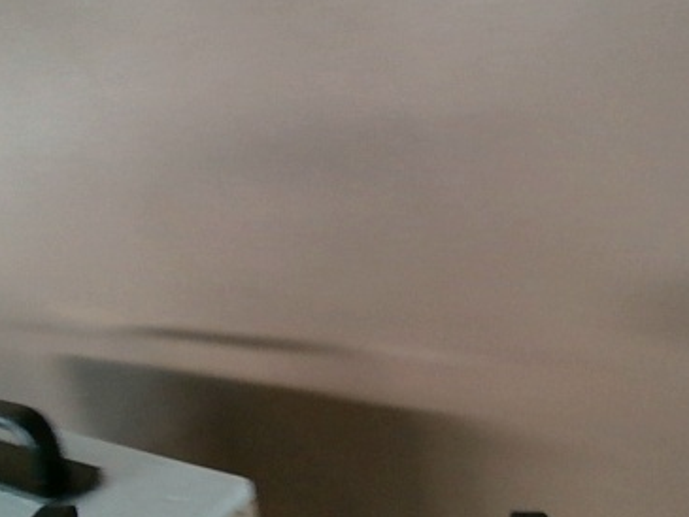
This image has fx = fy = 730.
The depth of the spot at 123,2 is 16.5 inches.
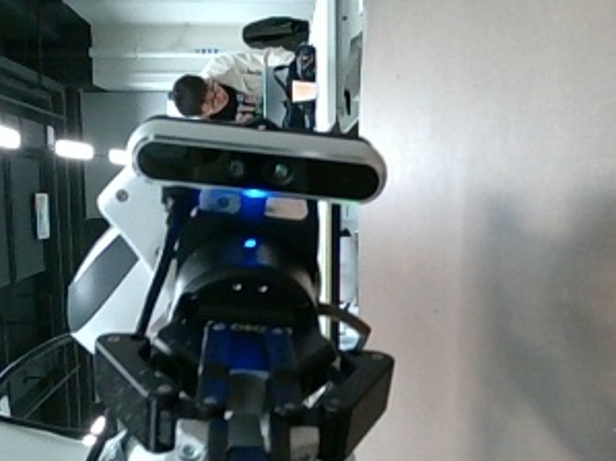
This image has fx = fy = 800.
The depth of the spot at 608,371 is 14.4 inches.
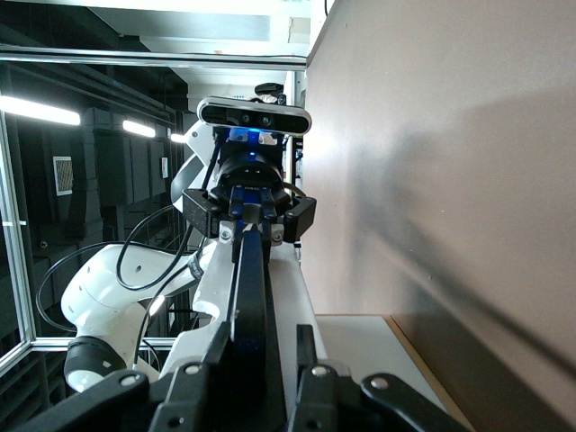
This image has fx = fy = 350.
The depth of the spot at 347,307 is 24.8 inches.
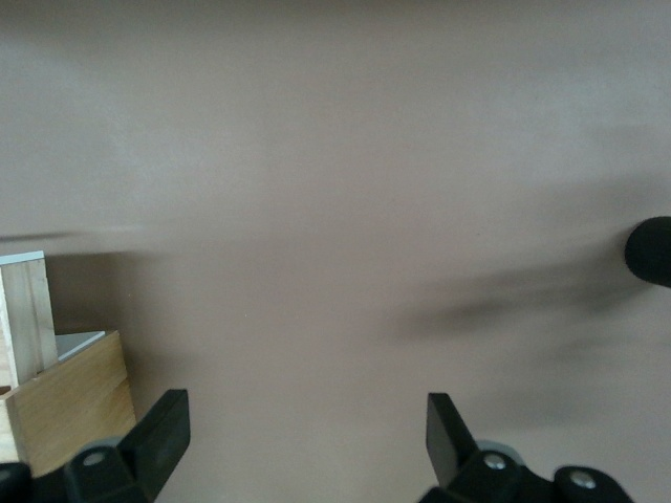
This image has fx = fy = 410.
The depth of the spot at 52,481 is 4.5 inches.
